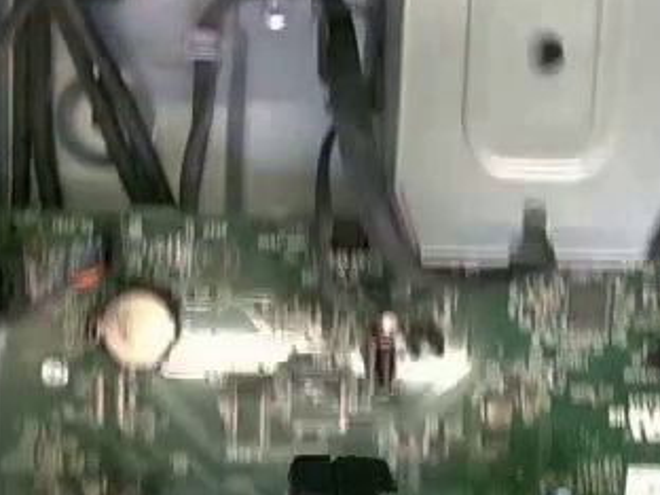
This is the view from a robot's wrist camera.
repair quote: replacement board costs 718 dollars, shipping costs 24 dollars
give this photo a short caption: blurry view of electronics with dark cables
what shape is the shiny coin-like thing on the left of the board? round
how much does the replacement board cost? the replacement board costs 718 dollars.
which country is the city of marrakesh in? morocco
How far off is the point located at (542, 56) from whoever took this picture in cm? Maybe 14.1 cm.
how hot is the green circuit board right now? can't tell from a photo
